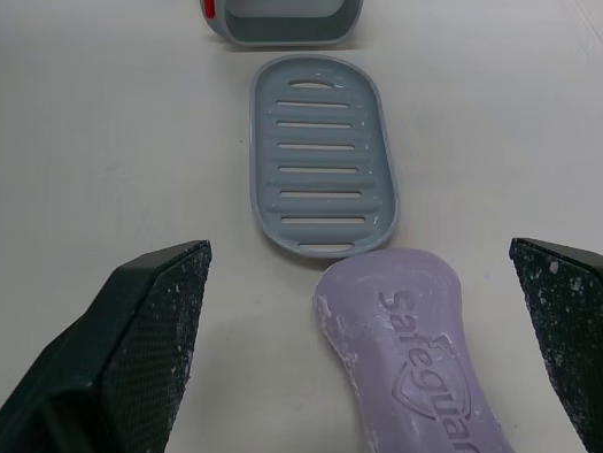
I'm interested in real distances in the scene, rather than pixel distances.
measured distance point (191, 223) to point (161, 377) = 9cm
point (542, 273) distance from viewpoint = 9cm
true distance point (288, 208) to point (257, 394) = 7cm
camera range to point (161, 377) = 8cm
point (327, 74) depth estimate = 20cm
